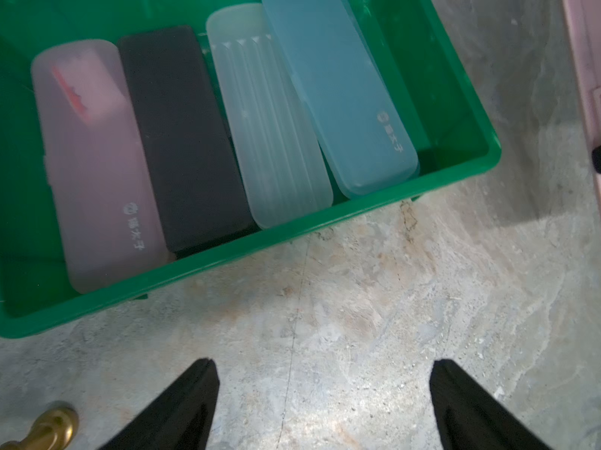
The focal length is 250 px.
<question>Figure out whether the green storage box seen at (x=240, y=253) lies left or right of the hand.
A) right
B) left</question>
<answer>B</answer>
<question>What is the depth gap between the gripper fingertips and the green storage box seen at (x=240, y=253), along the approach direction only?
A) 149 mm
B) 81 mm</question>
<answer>B</answer>
